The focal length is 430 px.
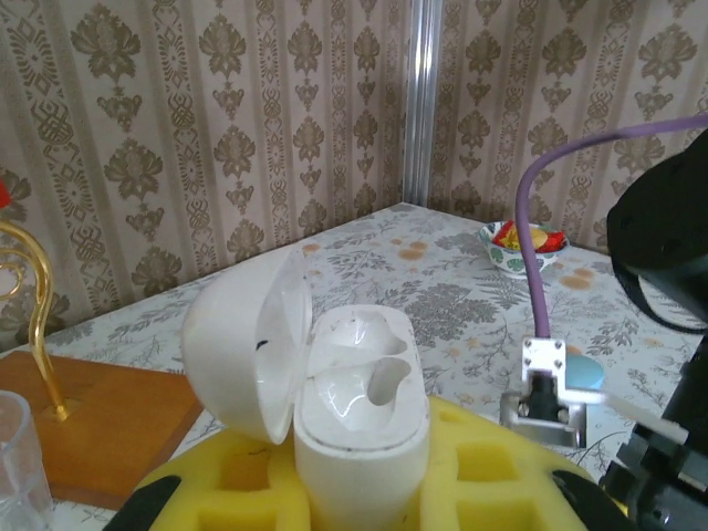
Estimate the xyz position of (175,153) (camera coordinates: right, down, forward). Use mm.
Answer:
(-231, -143, 544)

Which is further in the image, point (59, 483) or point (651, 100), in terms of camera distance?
point (651, 100)

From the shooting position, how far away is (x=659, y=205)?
176mm

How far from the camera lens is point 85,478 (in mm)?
296

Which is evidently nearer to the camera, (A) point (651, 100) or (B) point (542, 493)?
(B) point (542, 493)

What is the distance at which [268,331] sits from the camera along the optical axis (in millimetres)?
65

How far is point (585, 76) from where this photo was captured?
0.674m

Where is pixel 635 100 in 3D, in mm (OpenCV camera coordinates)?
(417, -249, 640)

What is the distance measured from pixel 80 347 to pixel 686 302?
52.3 centimetres

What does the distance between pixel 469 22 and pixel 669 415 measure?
29.97 inches

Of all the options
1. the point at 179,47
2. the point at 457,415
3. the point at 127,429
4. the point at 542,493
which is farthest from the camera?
the point at 179,47

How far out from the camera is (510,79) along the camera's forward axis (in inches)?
29.59

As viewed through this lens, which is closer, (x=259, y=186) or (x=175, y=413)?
(x=175, y=413)

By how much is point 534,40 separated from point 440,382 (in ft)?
1.984

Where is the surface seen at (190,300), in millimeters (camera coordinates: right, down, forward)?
(-213, 44, 550)

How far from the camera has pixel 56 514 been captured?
29.0cm

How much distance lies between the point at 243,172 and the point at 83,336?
0.982 feet

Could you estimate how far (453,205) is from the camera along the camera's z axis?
0.916 meters

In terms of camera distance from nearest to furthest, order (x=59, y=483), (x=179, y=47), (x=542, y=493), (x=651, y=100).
(x=542, y=493)
(x=59, y=483)
(x=179, y=47)
(x=651, y=100)

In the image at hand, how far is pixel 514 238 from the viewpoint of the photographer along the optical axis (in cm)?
60.7

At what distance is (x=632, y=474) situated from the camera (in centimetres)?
19.4

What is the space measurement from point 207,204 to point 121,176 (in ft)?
0.392

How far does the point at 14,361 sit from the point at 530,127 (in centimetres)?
79.7
